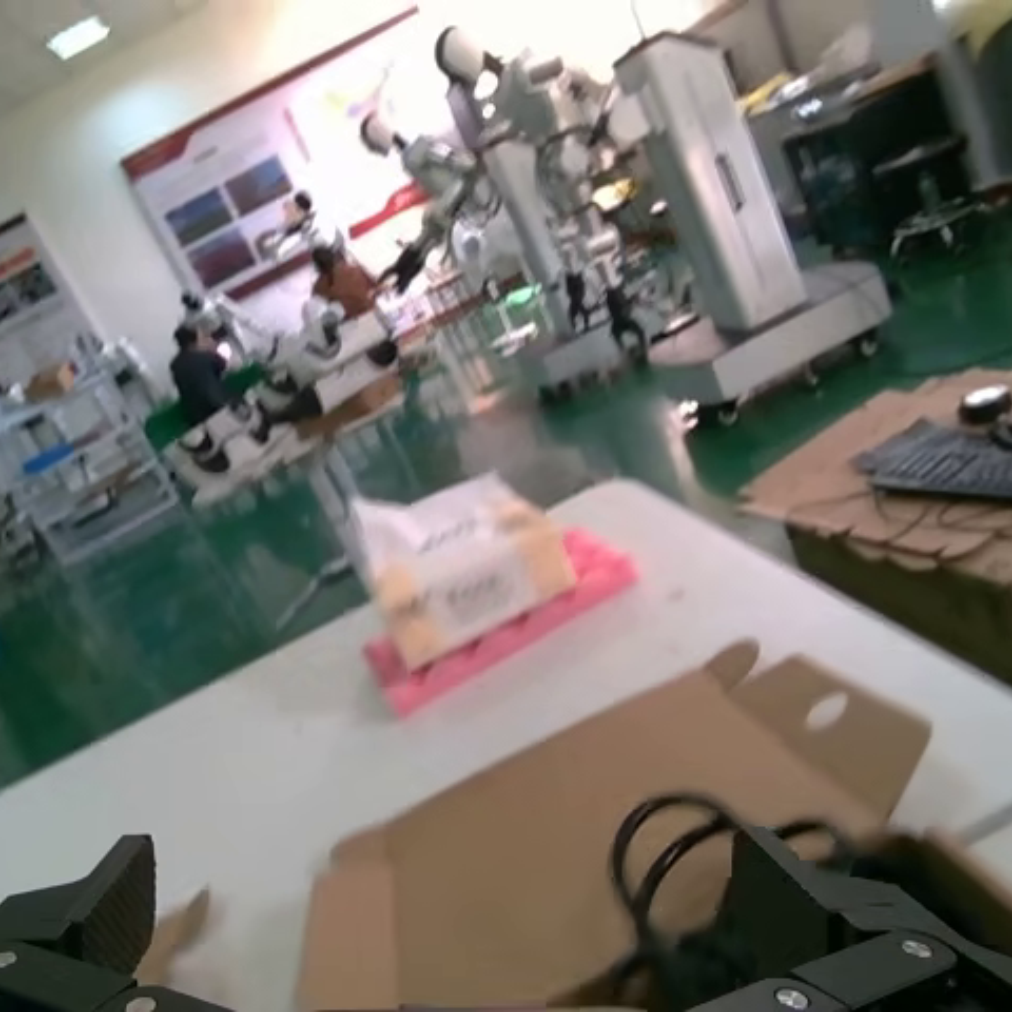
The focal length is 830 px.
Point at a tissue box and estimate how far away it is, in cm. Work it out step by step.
Pixel: (456, 563)
Edges: (370, 592), (543, 513)
Apparent size = √((543 - 370)² + (592 - 513)²) = 190 px
Physical size ≈ 15.4 cm
Depth = focal length × physical size / apparent size = 830 × 15.4 / 190 = 67.3 cm
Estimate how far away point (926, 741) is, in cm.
35.3
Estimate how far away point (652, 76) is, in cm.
233.3
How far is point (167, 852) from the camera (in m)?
0.67
